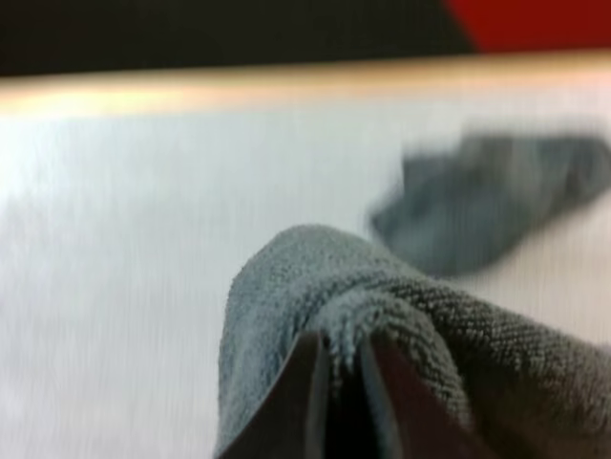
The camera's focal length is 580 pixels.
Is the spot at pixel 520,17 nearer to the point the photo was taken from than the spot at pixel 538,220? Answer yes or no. No.
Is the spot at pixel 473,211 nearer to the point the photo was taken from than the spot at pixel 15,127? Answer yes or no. Yes.
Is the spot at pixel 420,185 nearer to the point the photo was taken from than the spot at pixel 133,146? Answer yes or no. Yes.
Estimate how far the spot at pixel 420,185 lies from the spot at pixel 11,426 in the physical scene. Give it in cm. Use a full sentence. The real-world distance between the spot at pixel 11,426 and the spot at pixel 420,185 is approximately 45cm.
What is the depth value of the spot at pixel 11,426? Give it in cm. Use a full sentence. Seen from the camera, the spot at pixel 11,426 lies at a depth of 57cm.
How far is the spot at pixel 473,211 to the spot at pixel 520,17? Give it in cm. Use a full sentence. The spot at pixel 520,17 lies at a distance from the spot at pixel 473,211 of about 35cm.
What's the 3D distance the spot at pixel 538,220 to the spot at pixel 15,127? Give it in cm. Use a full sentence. The vector from the spot at pixel 538,220 to the spot at pixel 15,127 has a length of 63cm.
